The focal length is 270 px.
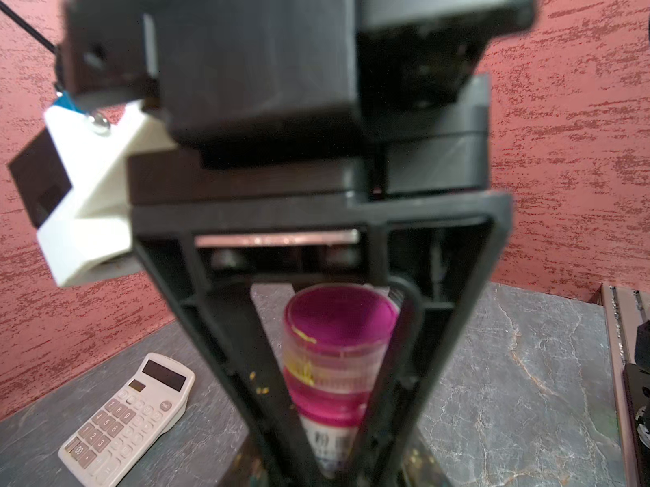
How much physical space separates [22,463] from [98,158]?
1.695ft

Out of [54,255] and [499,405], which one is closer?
[54,255]

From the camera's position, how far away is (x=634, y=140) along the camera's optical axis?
0.42 meters

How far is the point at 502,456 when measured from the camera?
0.969ft

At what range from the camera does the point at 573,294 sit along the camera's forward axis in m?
0.55

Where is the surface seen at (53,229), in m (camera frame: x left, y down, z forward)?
(0.086, -0.004, 0.090)

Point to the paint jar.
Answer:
[331, 438]

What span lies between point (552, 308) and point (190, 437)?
0.61 meters

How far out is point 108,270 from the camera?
0.357 ft

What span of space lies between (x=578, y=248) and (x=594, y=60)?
0.30 m

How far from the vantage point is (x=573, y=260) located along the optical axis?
1.747 feet

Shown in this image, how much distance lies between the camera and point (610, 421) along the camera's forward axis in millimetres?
310

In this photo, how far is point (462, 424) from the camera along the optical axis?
0.33 meters

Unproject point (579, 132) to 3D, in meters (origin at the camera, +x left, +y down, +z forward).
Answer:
(-0.441, -0.181, 0.461)

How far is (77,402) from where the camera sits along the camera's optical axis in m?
0.45

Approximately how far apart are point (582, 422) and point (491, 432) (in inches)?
4.17

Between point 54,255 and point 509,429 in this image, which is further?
point 509,429

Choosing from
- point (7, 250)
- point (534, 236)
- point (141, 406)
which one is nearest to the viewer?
point (141, 406)
